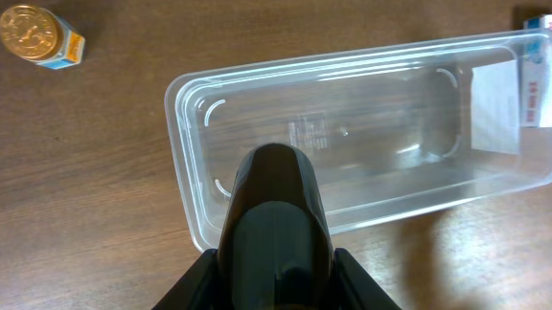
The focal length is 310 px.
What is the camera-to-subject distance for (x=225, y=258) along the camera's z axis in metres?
0.08

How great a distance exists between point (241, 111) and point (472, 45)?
210 mm

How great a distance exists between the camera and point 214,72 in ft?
0.68

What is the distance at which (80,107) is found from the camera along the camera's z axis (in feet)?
0.95

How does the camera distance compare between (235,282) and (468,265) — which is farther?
(468,265)

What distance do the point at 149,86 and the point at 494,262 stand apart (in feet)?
1.50

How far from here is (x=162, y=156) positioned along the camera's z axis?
30.7 cm

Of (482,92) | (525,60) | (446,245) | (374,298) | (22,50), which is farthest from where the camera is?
(446,245)

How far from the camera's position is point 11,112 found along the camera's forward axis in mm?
281

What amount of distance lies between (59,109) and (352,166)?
0.29 metres

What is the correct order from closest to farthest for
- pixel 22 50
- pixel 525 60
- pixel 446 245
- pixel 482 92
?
pixel 22 50
pixel 525 60
pixel 482 92
pixel 446 245

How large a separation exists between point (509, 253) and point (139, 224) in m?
0.45

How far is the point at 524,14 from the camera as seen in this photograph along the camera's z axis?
0.35 m

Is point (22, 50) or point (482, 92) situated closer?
point (22, 50)

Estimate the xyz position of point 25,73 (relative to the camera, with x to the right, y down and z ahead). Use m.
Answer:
(-0.225, -0.074, 0.280)

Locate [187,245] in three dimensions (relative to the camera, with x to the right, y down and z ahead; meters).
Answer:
(-0.091, 0.094, 0.322)

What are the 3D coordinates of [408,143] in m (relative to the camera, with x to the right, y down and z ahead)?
(0.150, -0.012, 0.349)

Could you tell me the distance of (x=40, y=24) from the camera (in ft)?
0.76

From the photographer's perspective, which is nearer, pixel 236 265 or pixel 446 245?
pixel 236 265

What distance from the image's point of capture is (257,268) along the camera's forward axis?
74 mm

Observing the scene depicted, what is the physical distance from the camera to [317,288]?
0.08 metres

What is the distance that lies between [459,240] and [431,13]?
269 mm

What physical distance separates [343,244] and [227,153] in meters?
0.17
